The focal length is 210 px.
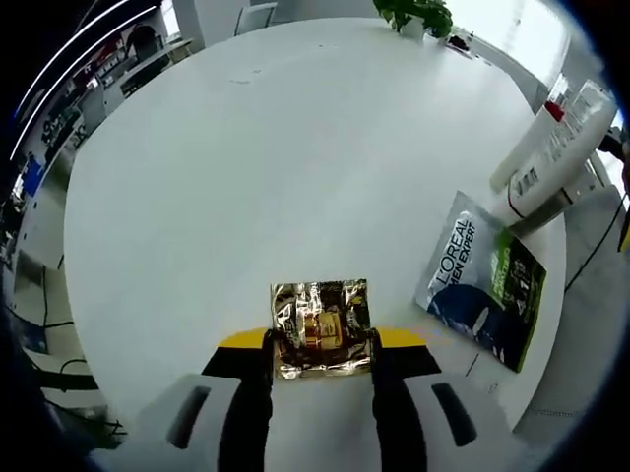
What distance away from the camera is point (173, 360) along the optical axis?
107 millimetres

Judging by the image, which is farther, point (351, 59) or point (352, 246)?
point (351, 59)

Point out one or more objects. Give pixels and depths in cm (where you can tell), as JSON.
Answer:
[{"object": "white tube", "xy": [557, 147]}, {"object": "golden packet", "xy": [320, 326], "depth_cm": 12.2}, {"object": "sachet", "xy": [481, 286], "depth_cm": 12.5}, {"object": "worktop", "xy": [246, 167], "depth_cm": 17.4}]

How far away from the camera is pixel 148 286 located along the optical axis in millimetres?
129

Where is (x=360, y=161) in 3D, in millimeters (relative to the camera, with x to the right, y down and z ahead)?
(37, -65, 175)

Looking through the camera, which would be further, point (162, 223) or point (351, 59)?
point (351, 59)

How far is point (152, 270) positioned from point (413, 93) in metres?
0.393

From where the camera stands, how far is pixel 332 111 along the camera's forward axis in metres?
0.208

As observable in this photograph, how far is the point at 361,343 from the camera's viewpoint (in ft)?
0.383

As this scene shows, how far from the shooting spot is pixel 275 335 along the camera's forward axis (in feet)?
0.390

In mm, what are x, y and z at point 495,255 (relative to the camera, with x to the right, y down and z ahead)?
(157, 18, 135)

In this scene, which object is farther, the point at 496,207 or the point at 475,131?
the point at 475,131

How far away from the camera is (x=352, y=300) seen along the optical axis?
0.129 m

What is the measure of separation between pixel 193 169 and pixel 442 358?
0.274 m

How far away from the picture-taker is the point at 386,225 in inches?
5.90

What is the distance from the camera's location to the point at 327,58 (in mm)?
295

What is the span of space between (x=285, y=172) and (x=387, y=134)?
11.5cm

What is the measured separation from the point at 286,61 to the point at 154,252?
388 millimetres
